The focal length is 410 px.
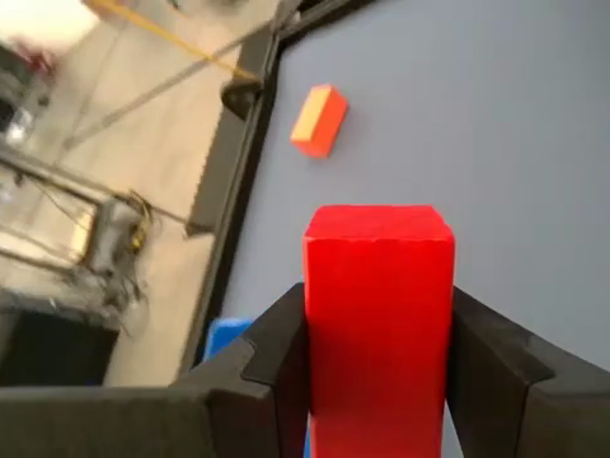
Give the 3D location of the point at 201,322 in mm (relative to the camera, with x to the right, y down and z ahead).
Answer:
(-98, 90, 401)

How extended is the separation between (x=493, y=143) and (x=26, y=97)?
18.503 ft

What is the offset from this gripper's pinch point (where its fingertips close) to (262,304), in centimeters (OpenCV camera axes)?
(-5.6, 4.8, 26.8)

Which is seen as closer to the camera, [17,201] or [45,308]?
[45,308]

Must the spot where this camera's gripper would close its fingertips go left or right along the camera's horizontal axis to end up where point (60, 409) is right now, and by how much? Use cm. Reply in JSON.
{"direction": "left", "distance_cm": 3.9}

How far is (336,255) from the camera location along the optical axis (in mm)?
82

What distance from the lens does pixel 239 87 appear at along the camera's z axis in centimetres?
51.6

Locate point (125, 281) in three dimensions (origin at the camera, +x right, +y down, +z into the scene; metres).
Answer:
(-1.084, 0.321, 2.570)

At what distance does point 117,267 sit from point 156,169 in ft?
2.374

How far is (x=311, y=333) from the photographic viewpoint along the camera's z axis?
88mm

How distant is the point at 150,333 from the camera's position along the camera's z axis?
85.86 inches

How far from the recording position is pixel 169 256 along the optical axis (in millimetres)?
2384

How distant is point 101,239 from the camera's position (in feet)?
9.439

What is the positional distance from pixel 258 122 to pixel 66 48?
18.468 feet

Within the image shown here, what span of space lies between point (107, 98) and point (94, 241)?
235.0cm

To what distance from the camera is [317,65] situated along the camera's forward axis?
0.479 meters

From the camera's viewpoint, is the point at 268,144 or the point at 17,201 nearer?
the point at 268,144

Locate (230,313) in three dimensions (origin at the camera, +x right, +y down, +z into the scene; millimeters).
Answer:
(-70, 81, 401)

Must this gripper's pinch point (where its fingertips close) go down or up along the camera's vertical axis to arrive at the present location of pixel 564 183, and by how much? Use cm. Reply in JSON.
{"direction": "up", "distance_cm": 4.8}

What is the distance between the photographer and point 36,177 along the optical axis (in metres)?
2.820

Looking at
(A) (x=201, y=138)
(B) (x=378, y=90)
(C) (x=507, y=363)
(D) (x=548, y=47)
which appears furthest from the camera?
(A) (x=201, y=138)

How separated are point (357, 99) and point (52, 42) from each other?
18.681 ft

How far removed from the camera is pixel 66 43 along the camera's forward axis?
4965 millimetres

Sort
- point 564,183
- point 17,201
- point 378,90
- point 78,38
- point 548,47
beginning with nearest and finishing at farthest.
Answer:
point 564,183 < point 548,47 < point 378,90 < point 17,201 < point 78,38

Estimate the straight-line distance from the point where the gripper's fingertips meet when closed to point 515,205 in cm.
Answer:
19.2

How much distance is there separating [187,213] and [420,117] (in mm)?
2208

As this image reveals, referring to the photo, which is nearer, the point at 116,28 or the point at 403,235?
the point at 403,235
